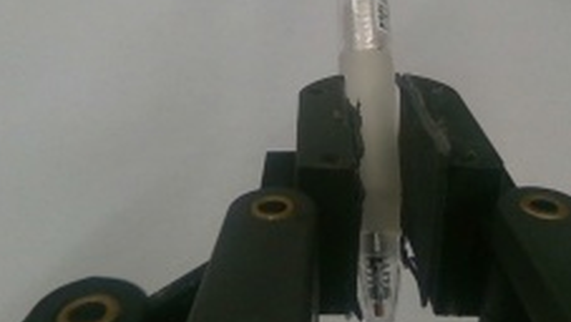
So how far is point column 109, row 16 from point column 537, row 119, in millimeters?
184 mm.

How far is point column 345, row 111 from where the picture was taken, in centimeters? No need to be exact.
10 cm.

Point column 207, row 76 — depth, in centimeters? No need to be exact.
22 cm.

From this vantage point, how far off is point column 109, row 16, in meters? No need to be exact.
0.24 m.

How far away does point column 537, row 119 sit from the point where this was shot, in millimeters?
207 mm.

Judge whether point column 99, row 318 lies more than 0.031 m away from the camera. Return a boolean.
True

